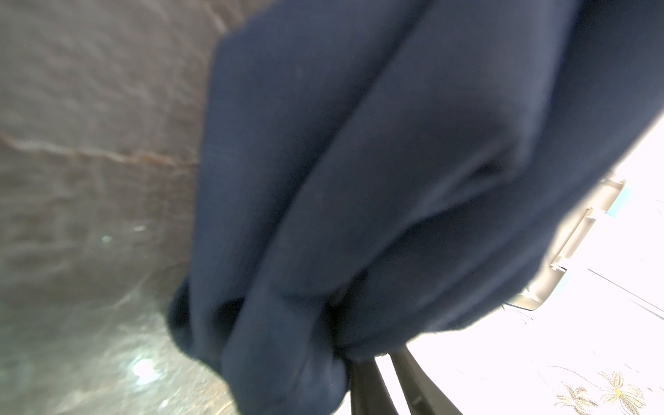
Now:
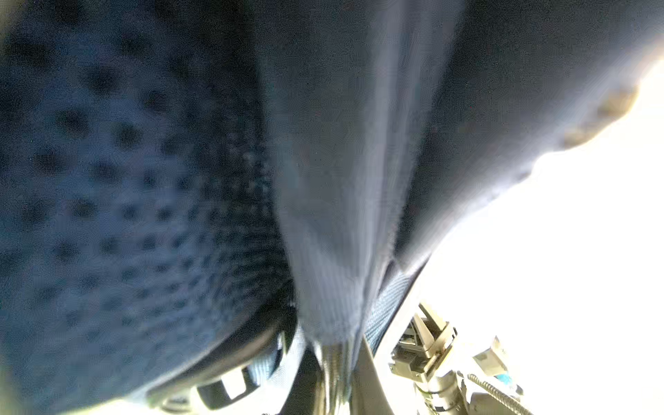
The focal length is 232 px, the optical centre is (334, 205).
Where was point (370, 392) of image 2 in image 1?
moved
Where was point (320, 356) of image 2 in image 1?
moved
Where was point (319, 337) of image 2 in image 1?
moved
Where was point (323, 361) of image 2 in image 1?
moved
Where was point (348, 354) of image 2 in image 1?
moved
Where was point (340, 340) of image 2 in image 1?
moved
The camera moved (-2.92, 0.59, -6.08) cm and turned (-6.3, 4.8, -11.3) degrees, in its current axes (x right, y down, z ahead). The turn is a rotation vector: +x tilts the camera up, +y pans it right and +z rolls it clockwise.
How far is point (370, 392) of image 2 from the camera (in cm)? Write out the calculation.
In image 1: it moved, so can't triangulate
Depth ≈ 6.3 cm
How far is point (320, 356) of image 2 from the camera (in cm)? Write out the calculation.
In image 1: it moved, so can't triangulate
Depth ≈ 7.2 cm
